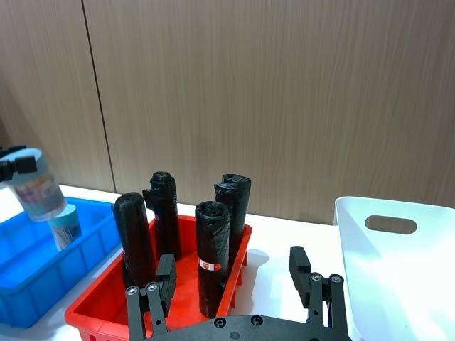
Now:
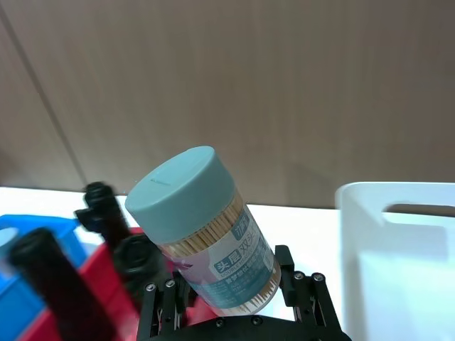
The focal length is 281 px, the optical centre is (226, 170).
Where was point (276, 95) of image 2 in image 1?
[293, 131]
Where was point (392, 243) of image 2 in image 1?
[370, 247]
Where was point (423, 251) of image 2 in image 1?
[392, 255]
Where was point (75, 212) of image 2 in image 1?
[142, 192]
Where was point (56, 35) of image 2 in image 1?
[129, 64]
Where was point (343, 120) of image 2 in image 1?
[340, 155]
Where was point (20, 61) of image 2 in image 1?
[91, 78]
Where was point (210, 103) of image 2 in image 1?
[242, 130]
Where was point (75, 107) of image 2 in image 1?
[127, 120]
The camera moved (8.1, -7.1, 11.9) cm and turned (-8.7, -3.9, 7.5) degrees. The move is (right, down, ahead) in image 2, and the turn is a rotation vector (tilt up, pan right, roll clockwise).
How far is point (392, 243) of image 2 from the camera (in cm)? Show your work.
Match in image 1: (370, 247)
Lens distortion: small
With the camera's turn undone = (370, 247) rotated by (8.7, 3.9, -7.5) degrees = (397, 184)
Disparity in y = 184 - 243 = -59 px
Pixels from centre = 184 - 170 = 14 px
Depth = (focal length × move down - pixels from centre × move ahead) / disparity = (281 × (-7.1) - 14 × 11.9) / (-59) = (-1995.1 - 166.6) / (-59) = -2161.7 / (-59) = 36.6 cm
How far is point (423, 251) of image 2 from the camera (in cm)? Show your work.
Match in image 1: (392, 255)
Lens distortion: small
With the camera's turn undone = (392, 255) rotated by (8.7, 3.9, -7.5) degrees = (421, 189)
Disparity in y = 189 - 251 = -62 px
Pixels from centre = 189 - 170 = 19 px
Depth = (focal length × move down - pixels from centre × move ahead) / disparity = (281 × (-7.1) - 19 × 11.9) / (-62) = (-1995.1 - 226.1) / (-62) = -2221.2 / (-62) = 35.8 cm
